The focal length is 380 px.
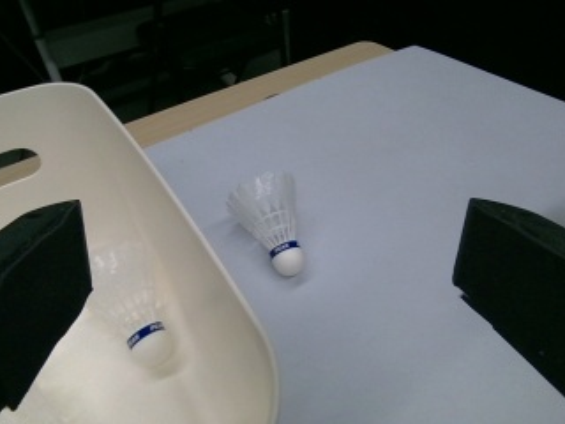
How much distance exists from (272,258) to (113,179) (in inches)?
5.37

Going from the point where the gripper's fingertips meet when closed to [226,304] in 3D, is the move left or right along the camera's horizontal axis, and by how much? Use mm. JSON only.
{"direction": "left", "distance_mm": 21}

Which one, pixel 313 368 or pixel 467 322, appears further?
pixel 467 322

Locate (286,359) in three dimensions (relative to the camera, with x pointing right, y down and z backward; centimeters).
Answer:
(0.2, 10.2, -26.6)

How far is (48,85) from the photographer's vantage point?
0.765ft

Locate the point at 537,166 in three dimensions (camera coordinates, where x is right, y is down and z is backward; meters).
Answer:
(0.259, -0.046, -0.414)

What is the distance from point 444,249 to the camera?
1.098 feet

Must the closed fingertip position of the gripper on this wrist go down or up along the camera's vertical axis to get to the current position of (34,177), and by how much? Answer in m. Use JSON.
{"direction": "up", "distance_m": 0.027}

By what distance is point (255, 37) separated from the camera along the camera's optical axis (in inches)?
48.26

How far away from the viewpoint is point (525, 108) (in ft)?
1.605

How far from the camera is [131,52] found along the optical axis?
6.478 ft

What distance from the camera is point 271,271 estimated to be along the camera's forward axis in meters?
0.317

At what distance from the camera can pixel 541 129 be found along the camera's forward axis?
45.9 cm

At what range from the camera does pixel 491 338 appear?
0.281 meters

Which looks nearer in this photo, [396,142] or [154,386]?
[154,386]

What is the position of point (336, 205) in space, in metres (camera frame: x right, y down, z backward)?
(0.050, -0.006, -0.370)

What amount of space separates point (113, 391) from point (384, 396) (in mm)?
175

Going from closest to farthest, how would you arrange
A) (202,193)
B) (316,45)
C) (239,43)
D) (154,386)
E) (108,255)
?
(154,386) < (108,255) < (202,193) < (239,43) < (316,45)

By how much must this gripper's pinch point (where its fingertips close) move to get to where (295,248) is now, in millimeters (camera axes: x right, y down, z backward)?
(10, 26, -191)

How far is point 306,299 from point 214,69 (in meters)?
1.074

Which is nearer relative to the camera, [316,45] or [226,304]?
[226,304]

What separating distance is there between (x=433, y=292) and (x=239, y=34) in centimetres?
111.7

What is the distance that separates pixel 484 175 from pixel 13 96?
1.355 ft

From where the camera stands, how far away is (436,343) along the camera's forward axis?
276mm

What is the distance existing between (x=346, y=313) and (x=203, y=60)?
1.067 metres

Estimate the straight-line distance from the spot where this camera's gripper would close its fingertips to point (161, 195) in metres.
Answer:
0.087

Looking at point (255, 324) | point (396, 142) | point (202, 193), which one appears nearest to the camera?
point (255, 324)
